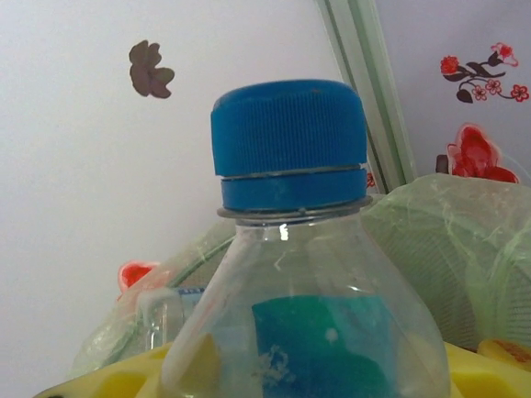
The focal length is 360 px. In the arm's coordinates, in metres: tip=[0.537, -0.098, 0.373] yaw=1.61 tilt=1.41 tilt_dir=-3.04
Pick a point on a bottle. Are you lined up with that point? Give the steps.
Bottle: at (307, 338)
Where the gripper would land if it went straight down: (303, 355)
Error right in the image: about 0.012 m
Error up in the image: about -0.017 m (as if seen from straight overhead; perspective puts the point's pixel above the landing spot)
Image right, in the arm's axes = (cos(yaw), sin(yaw)) = (cos(1.61), sin(1.61)) = (-0.039, 0.999)
Image up, in the arm's axes = (-sin(yaw), cos(yaw)) = (-0.999, -0.039)
Move = error right * image right + error up * image up = 0.012 * (-0.039, 0.999) + (-0.017) * (-0.999, -0.039) = (0.017, 0.013) m
Goal = tip + move = (0.537, -0.098) + (0.017, 0.013) = (0.554, -0.085) m
Length of the move = sqrt(0.017^2 + 0.013^2) = 0.021 m
Lined up (within 0.02 m)? 0.021 >= 0.02, so no
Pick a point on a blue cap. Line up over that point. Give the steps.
Blue cap: at (290, 146)
Where the gripper would land if it went straight down: (303, 355)
Error right in the image: about 0.019 m (as if seen from straight overhead; perspective puts the point's pixel left of the landing spot)
Error up in the image: about 0.009 m
Image right, in the arm's axes = (cos(yaw), sin(yaw)) = (cos(1.61), sin(1.61)) = (-0.039, 0.999)
Image up, in the arm's axes = (-sin(yaw), cos(yaw)) = (-0.999, -0.039)
Move = error right * image right + error up * image up = 0.019 * (-0.039, 0.999) + 0.009 * (-0.999, -0.039) = (-0.010, 0.019) m
Goal = tip + move = (0.537, -0.098) + (-0.010, 0.019) = (0.527, -0.079) m
Length of the move = sqrt((-0.010)^2 + 0.019^2) = 0.021 m
Already lined up (within 0.02 m)? 0.021 >= 0.02, so no
